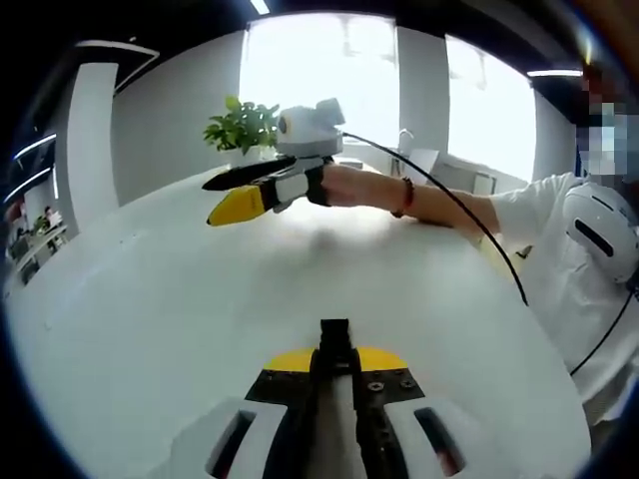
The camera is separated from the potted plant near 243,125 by 647 millimeters.
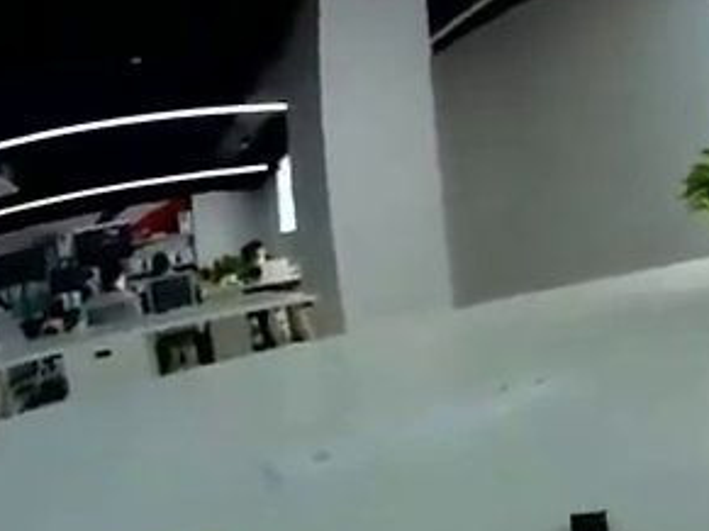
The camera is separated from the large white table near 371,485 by 309 millimeters.
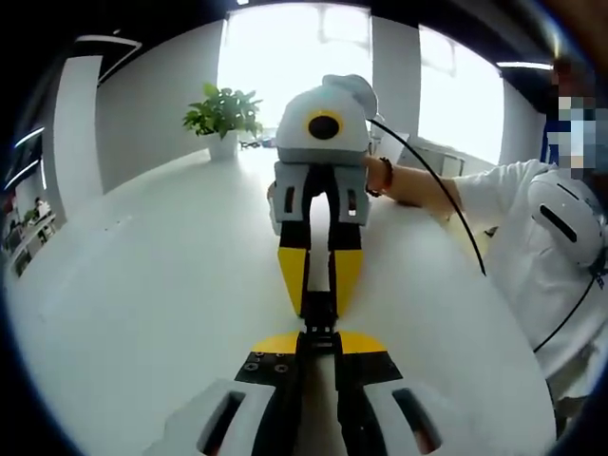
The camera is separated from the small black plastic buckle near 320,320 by 128 millimeters.
